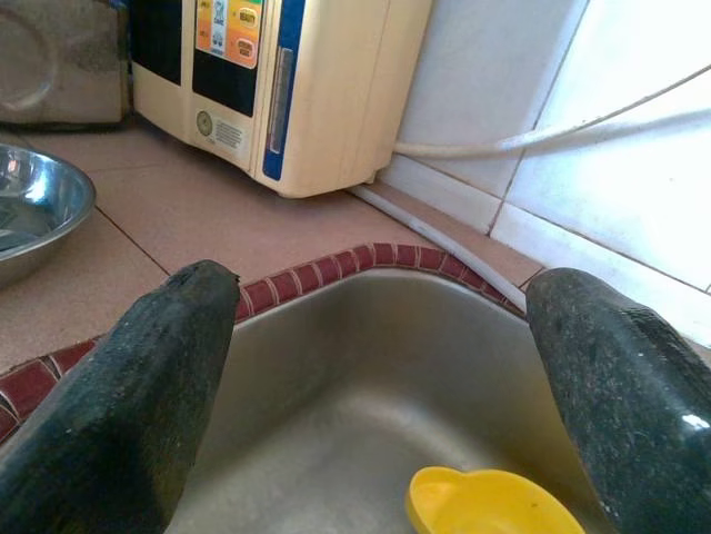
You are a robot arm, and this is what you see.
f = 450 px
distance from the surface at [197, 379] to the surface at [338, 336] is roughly 27 centimeters
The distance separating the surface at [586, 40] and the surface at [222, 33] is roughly 27 centimeters.
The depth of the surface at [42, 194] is 27 centimeters.
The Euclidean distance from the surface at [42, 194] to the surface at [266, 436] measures 22 centimeters.
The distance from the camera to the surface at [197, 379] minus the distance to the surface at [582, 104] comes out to -27 centimeters.
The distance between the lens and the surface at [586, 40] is 33 centimeters.
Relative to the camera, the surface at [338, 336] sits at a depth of 34 centimeters.
